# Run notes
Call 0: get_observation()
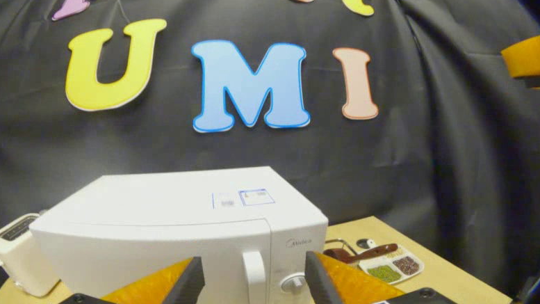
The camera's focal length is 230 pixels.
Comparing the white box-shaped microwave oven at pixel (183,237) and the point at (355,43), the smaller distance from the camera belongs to the white box-shaped microwave oven at pixel (183,237).
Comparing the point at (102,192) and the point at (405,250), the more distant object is the point at (405,250).
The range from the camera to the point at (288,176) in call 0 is 67.5 cm.
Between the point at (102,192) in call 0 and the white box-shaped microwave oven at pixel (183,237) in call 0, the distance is 23.7 cm.
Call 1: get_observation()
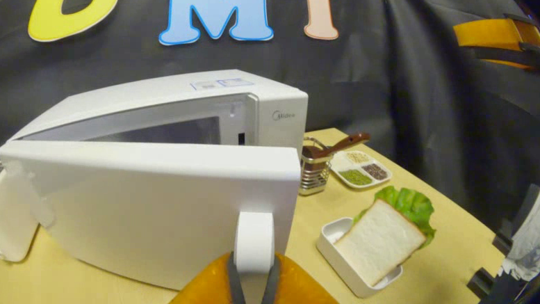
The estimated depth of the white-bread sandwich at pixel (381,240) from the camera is 27.4 cm.
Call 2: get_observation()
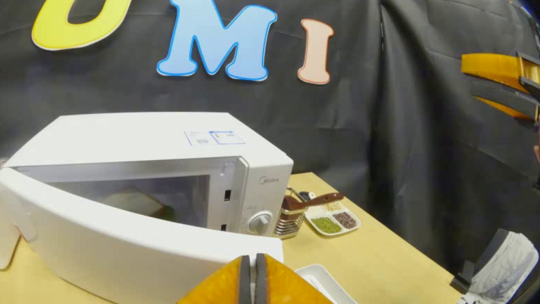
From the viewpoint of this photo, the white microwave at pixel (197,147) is 31.1 cm away.
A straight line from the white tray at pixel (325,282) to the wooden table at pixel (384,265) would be 21.3 cm long.
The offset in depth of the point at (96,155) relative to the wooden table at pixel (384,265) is -21.9 cm.
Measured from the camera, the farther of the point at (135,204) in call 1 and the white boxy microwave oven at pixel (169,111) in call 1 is the white boxy microwave oven at pixel (169,111) in call 1.
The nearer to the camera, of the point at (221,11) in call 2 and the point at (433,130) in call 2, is the point at (221,11) in call 2.
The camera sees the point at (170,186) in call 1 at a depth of 13.1 cm.
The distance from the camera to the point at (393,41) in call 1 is 74.7 cm.
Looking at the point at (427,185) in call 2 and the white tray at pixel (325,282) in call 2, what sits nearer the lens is the white tray at pixel (325,282) in call 2.
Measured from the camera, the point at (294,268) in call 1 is 11.0 cm away.
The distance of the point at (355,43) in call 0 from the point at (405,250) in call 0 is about 82.3 cm.
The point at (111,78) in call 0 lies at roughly 49.0 cm from the camera.
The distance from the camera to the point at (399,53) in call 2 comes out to 80.4 cm.
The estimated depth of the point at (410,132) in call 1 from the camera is 83.1 cm.
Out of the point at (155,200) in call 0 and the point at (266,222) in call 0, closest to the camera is the point at (266,222) in call 0.
